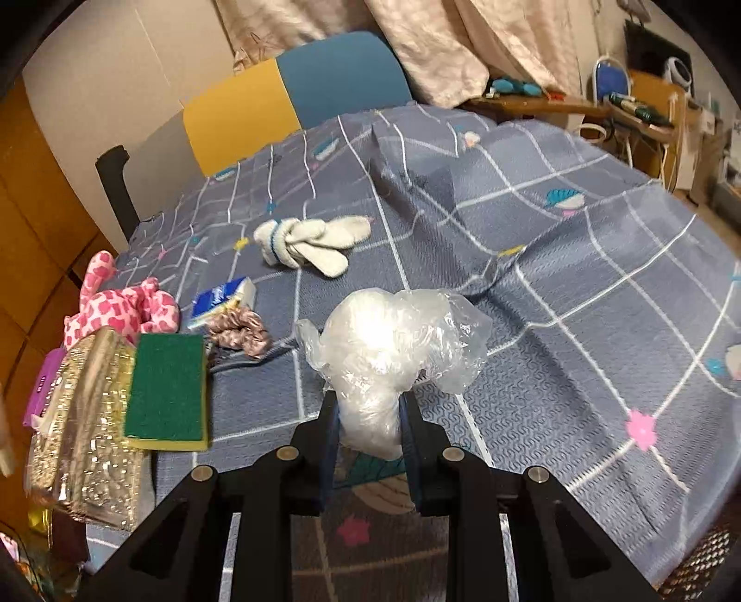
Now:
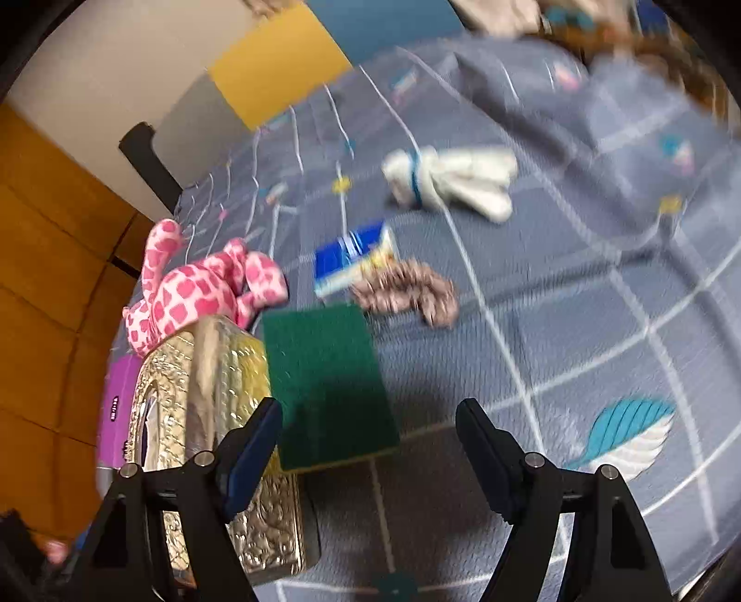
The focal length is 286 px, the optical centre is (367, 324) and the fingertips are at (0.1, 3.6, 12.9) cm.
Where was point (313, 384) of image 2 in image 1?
[152, 386]
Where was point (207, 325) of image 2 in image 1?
[105, 331]
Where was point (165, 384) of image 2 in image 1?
[72, 366]
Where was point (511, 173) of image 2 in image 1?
[356, 236]
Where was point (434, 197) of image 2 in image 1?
[287, 257]
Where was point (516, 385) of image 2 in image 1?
[298, 411]
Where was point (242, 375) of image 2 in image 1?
[118, 370]
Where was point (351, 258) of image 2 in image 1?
[215, 304]
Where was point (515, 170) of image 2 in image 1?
[365, 232]
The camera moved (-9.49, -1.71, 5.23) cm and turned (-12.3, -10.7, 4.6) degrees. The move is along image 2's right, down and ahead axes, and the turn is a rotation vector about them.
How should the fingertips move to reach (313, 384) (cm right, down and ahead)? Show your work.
Same point in image 1: (152, 386)
Lens distortion: too large to triangulate
Depth by eye ≈ 14.4 cm
Right of the camera = (x − centre x) × depth ÷ focal length = (313 − 367) × 14.4 ÷ 286 = -2.7 cm
Down from the camera = (y − centre y) × depth ÷ focal length = (384 − 324) × 14.4 ÷ 286 = 3.0 cm
Offset = (right, down, depth) − fingertips = (-2.7, 3.0, 14.4) − (0.1, 3.6, 12.9) = (-2.8, -0.6, 1.5) cm
If I closed now, would that point be between the fingertips? no
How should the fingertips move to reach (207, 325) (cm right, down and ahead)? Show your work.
Same point in image 1: (105, 331)
Lens distortion: too large to triangulate
Depth by eye ≈ 15.4 cm
Right of the camera ≈ -9.7 cm
Down from the camera ≈ 0.1 cm
Offset = (right, down, depth) − fingertips = (-9.7, 0.1, 15.4) − (0.1, 3.6, 12.9) = (-9.8, -3.5, 2.5) cm
If I closed now, would that point be between the fingertips? no
